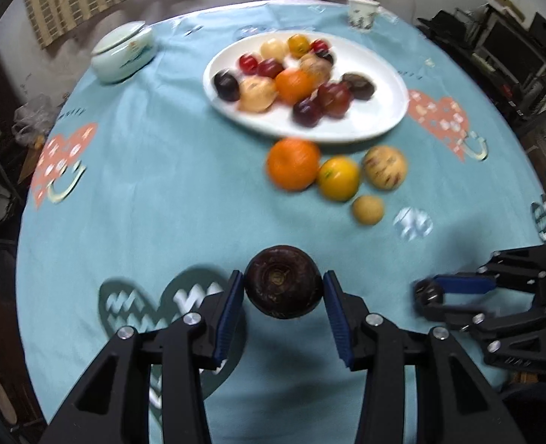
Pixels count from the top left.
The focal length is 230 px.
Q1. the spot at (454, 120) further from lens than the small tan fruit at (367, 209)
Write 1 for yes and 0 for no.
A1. 1

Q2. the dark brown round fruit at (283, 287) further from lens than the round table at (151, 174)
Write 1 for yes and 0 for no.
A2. 0

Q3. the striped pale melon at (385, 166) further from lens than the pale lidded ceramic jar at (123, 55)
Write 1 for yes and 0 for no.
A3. 0

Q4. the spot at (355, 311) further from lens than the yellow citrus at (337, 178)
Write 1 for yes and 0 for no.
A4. 0

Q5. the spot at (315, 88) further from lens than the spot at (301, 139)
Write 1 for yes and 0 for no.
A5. 1

